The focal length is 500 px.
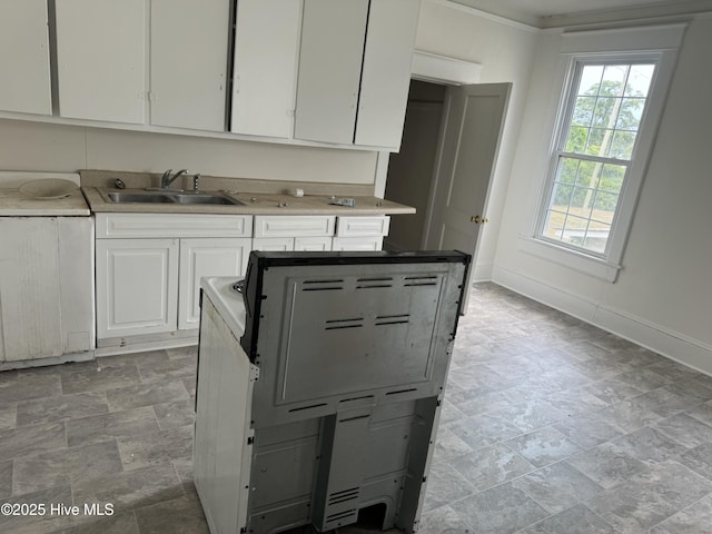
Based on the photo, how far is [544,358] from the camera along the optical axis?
362 centimetres

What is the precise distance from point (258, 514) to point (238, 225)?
1.87 metres

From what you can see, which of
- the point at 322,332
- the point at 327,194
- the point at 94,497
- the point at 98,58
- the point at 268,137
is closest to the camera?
the point at 322,332

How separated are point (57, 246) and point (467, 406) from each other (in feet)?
7.84

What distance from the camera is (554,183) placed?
477cm

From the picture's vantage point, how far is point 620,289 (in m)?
4.24

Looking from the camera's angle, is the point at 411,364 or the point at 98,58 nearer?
the point at 411,364

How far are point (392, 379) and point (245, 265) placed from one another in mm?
1825

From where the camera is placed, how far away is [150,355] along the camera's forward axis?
9.94 feet

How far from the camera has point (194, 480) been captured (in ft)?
6.59

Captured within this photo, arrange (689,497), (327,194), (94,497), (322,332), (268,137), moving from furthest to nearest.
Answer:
(327,194) → (268,137) → (689,497) → (94,497) → (322,332)

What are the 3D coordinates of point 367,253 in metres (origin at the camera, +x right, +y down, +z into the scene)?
(0.03, -0.04, 1.40)

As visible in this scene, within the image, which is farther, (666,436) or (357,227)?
(357,227)

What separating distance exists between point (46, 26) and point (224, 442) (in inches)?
93.7

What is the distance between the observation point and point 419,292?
1.50 m

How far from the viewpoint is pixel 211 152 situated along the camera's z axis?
3.47 metres

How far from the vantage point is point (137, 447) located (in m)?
2.19

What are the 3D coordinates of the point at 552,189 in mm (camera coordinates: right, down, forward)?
(1890, -744, 4781)

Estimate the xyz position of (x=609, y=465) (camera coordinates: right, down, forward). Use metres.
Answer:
(1.26, 0.99, 2.48)

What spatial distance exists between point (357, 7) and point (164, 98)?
142 cm

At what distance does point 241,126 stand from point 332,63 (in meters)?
0.76

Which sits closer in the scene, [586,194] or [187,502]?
[187,502]

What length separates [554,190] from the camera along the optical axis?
15.7 ft
